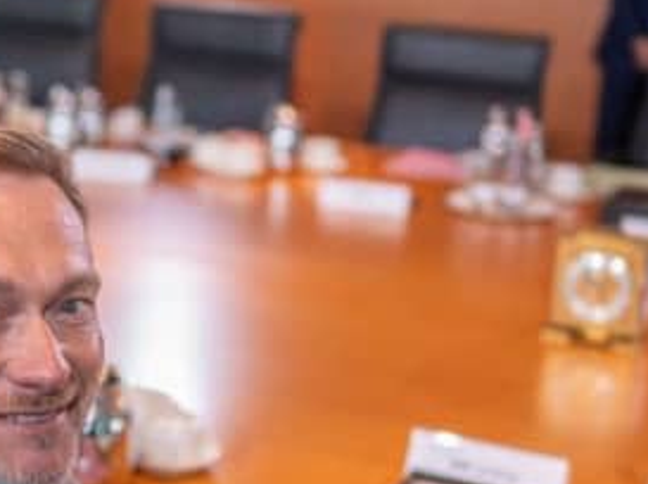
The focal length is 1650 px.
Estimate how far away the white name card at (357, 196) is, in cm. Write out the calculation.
Opposite edges: (314, 193), (412, 203)
True size: about 23.4 cm
Apparent size = sqrt((412 - 314)^2 + (203 - 193)^2) = 99 px
Distance = focal length * true size / apparent size = 1650 * 23.4 / 99 = 390.0 cm
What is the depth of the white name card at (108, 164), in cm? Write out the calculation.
Opposite edges: (71, 163), (157, 169)
True size: about 20.7 cm
Apparent size = sqrt((157 - 71)^2 + (169 - 163)^2) = 86 px
Distance = focal length * true size / apparent size = 1650 * 20.7 / 86 = 397.2 cm
